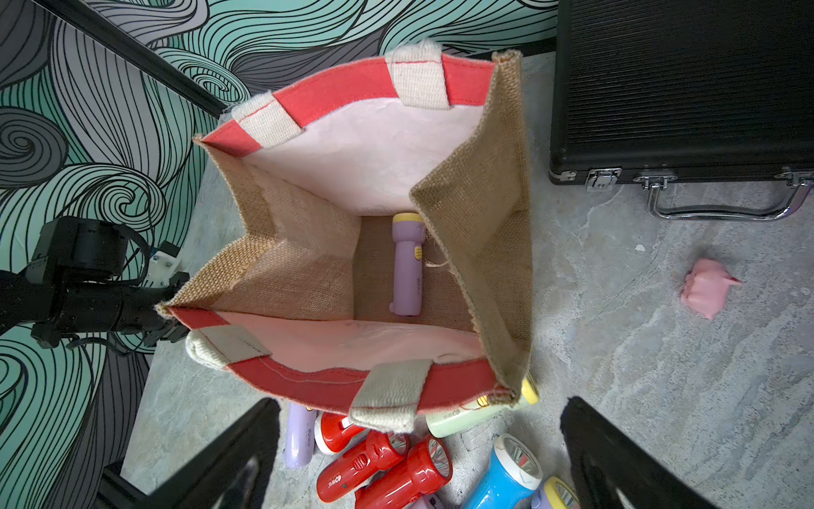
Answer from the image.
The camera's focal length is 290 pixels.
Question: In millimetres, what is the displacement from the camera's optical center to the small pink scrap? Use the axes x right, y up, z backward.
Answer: (266, -28, -257)

